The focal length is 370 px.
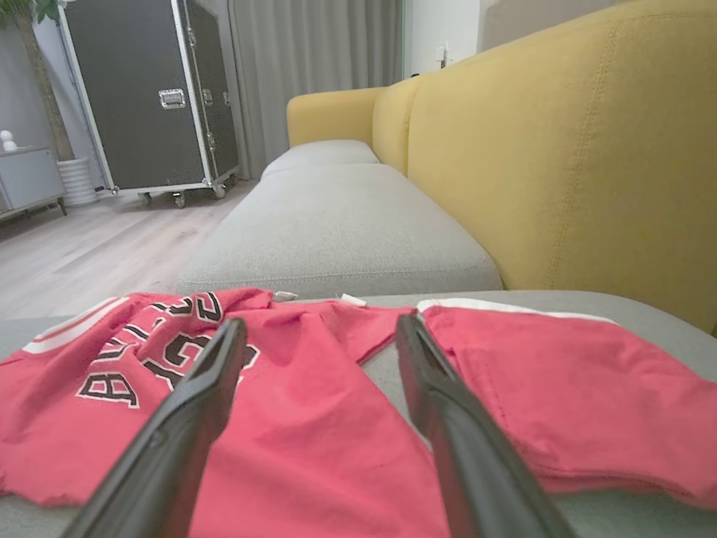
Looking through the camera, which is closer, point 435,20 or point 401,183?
point 401,183

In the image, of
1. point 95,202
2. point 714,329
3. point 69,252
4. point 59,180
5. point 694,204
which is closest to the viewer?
point 694,204

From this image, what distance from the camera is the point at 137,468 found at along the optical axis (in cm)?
6.0

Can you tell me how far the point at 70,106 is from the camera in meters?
2.95

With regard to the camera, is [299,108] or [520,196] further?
[299,108]

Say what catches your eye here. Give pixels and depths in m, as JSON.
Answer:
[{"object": "black wheeled flight case", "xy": [151, 98], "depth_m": 2.252}, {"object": "ribbed white pot", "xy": [78, 181], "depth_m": 2.720}]

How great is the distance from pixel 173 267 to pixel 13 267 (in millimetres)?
884

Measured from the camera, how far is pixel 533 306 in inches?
16.61

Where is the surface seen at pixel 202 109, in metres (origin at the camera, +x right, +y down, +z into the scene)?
(-1.017, -1.039, 2.373)

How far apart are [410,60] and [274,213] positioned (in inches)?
106.04

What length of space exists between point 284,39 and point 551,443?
366.3cm

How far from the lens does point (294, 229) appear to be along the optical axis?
0.70 meters

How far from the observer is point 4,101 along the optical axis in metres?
2.39

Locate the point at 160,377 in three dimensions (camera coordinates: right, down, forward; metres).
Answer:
(-0.150, 0.082, 0.260)

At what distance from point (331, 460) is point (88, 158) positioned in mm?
3915

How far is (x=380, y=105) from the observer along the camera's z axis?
7.295 feet

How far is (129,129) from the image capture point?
7.558ft

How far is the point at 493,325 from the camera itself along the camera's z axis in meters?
0.28
